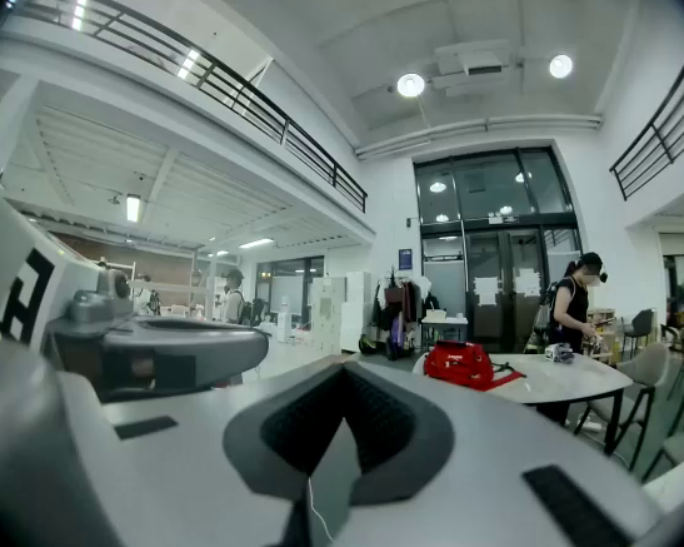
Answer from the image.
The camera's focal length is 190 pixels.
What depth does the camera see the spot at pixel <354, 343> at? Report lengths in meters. 3.59 meters
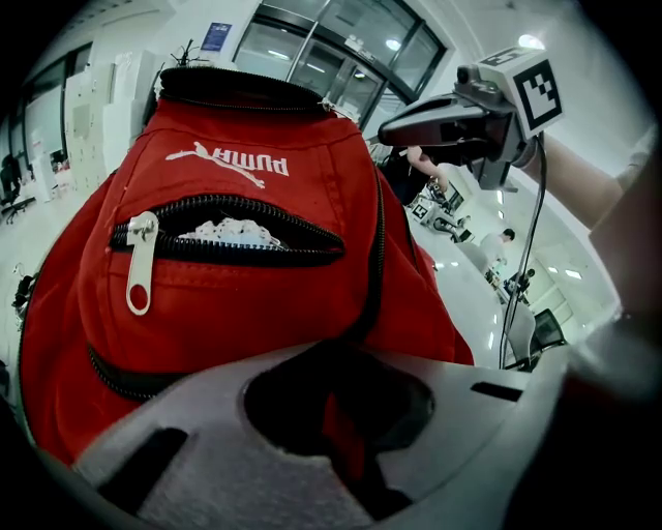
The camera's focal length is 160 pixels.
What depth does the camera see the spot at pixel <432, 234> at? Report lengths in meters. 0.58 meters
